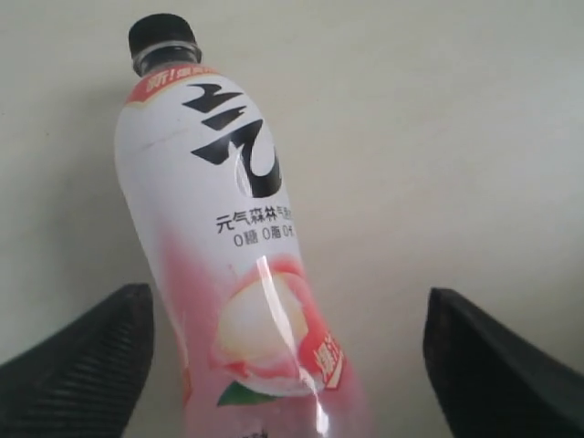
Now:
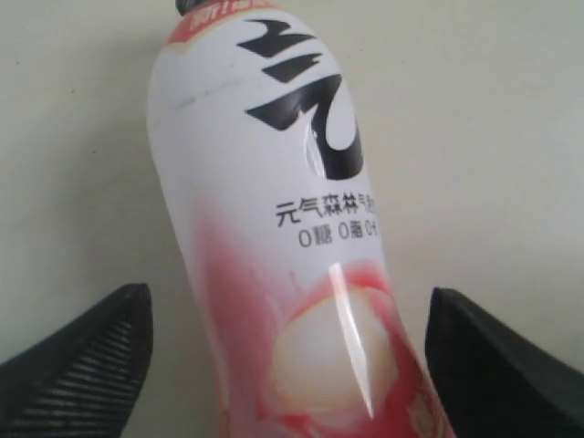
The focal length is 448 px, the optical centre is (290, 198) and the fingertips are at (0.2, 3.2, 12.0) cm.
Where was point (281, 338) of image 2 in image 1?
[224, 311]
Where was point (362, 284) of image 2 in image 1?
[281, 270]
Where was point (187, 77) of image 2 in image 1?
[146, 128]
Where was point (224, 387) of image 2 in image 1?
[185, 352]
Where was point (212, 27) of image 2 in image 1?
[163, 91]
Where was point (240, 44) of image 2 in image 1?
[184, 103]
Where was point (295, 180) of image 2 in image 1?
[229, 199]
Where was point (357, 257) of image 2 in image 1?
[277, 252]
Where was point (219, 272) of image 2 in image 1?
[177, 269]
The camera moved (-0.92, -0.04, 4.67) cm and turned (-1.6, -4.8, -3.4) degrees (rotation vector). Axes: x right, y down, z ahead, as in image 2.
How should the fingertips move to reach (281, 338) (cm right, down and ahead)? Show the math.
Same point in image 1: (224, 311)
Lens distortion: small
Without the rotation = (224, 311) rotated by (1.6, 4.8, 3.4) degrees = (256, 294)
Parallax in y = 294 - 338 = -44 px
Pixels from centre = 294 - 198 = 96 px
Depth = (focal length * move down - pixels from centre * move ahead) / parallax = (448 * (-0.04) - 96 * 4.67) / (-44) = (-17.92 - 448.32) / (-44) = -466.24 / (-44) = 10.6 cm
Right of the camera = (x - centre x) * depth / focal length = (281 - 290) * 10.6 / 448 = -0.2 cm
Down from the camera = (y - centre y) * depth / focal length = (338 - 198) * 10.6 / 448 = 3.3 cm
Offset = (right, down, depth) - fingertips = (-0.2, 3.3, 10.6) - (0.2, 3.2, 12.0) = (-0.4, 0.1, -1.4) cm
Between the fingers? yes
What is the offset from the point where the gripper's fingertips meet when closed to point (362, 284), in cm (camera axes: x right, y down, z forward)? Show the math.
Same point in image 1: (281, 270)
Lens distortion: small
Without the rotation = (281, 270) rotated by (1.6, 4.8, 3.4) degrees = (315, 258)
Parallax in x = 315 - 362 = -47 px
Pixels from centre = 315 - 290 = 25 px
Depth = (focal length * move right - pixels from centre * move ahead) / parallax = (448 * (-0.92) - 25 * 4.67) / (-47) = (-412.16 - 116.75) / (-47) = -528.91 / (-47) = 11.3 cm
Right of the camera = (x - centre x) * depth / focal length = (362 - 290) * 11.3 / 448 = 1.8 cm
Down from the camera = (y - centre y) * depth / focal length = (284 - 198) * 11.3 / 448 = 2.2 cm
Offset = (right, down, depth) - fingertips = (1.8, 2.2, 11.3) - (0.2, 3.2, 12.0) = (1.6, -1.0, -0.7) cm
Between the fingers? maybe
